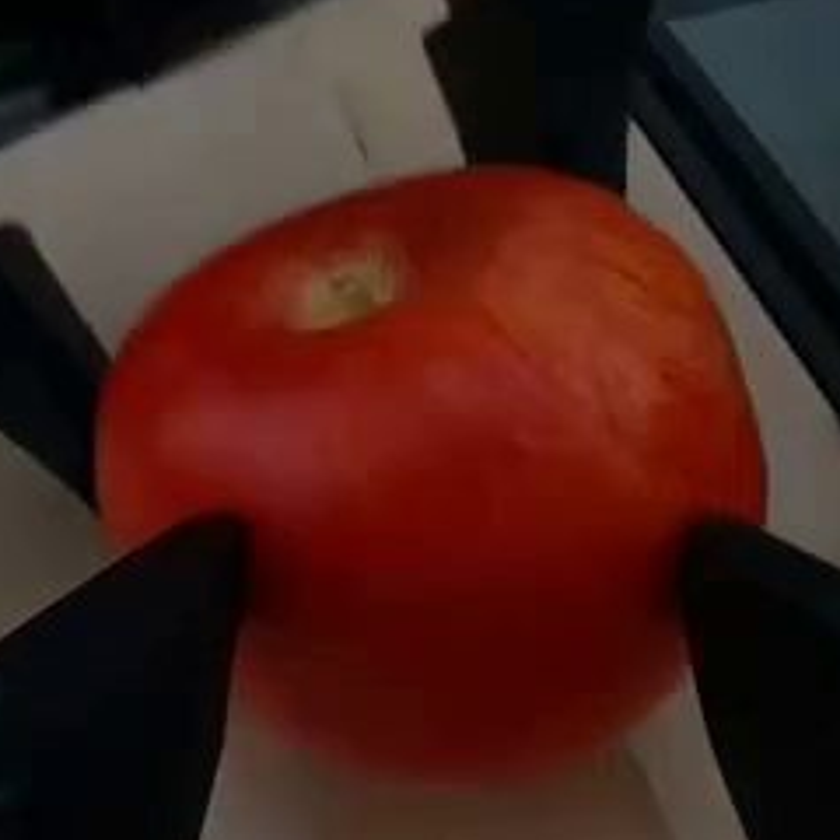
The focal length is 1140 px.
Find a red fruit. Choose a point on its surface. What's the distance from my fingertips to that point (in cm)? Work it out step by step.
Where the fingertips would meet: at (480, 579), depth ≈ 11.0 cm
Red fruit: at (432, 386), depth ≈ 10.2 cm
Ahead = object depth - fingertip depth = 10.2 - 11.0 = -0.8 cm
Right of the fingertips ≈ -0.5 cm
Down from the fingertips ≈ -1.9 cm
Distance = sqrt(ahead^2 + right^2 + down^2) = sqrt((-0.8)^2 + (-0.5)^2 + (-1.9)^2) = 2.1 cm
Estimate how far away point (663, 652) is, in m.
0.110
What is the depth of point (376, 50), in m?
0.250
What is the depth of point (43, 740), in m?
0.063
